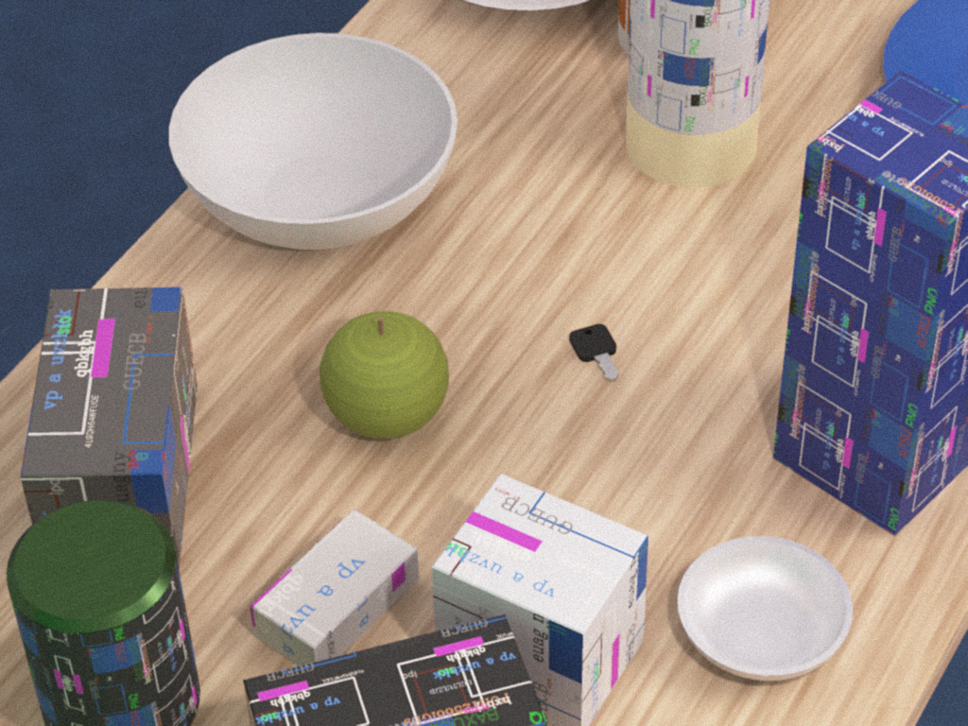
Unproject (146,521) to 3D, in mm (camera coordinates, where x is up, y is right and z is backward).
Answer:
(-70, -149, -1046)

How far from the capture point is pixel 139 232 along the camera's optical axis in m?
2.33

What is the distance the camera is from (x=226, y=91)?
4.447 ft

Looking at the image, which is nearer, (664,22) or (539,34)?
(664,22)

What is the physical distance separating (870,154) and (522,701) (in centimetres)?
28.6

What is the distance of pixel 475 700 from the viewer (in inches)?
40.05

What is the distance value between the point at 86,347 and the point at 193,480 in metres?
0.09

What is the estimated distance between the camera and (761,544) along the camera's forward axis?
1146 mm

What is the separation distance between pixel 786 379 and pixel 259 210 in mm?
340

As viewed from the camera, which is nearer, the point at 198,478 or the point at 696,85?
the point at 198,478

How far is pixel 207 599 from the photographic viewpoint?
1.15 meters

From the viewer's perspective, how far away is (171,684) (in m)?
1.06

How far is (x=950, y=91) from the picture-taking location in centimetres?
139.6

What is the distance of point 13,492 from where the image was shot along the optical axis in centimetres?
120.3

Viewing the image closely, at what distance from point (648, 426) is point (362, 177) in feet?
0.80

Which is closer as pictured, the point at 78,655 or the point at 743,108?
the point at 78,655

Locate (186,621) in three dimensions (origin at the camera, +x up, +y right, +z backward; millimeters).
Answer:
(-117, -134, -1067)
